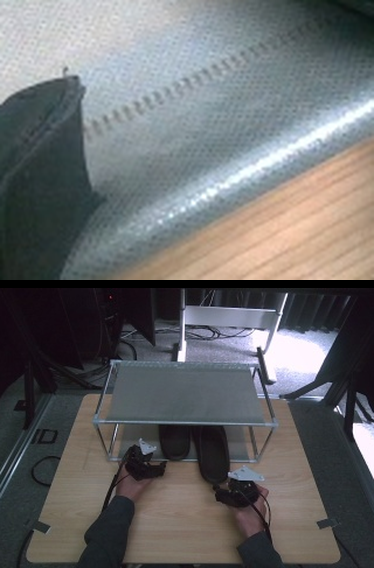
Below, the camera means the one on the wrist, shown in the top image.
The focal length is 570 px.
Does the surface at (111, 215) lie farther from the camera than the surface at (131, 29)?
Nope.
If you measured straight from the surface at (223, 278) to the surface at (131, 29) with a ruler, what would you get, in mm?
approx 56 millimeters
What's the distance from my viewpoint to the surface at (265, 176), in mm?
The surface at (265, 176) sits about 105 millimeters away.
Work out how far the surface at (134, 27) is from the camera's viewpoint. Report lengths in mm.
I'd estimate 124 millimeters.
